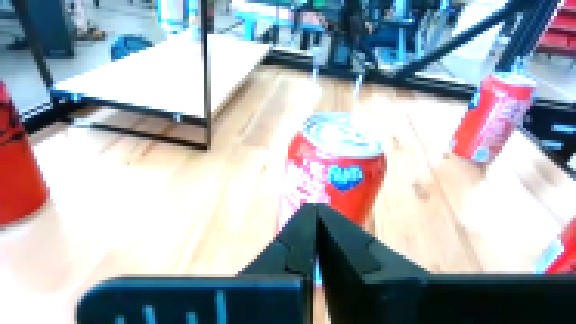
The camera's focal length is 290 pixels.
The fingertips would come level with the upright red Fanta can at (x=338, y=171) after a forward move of 5.8 cm.
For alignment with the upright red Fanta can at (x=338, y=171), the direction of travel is right.
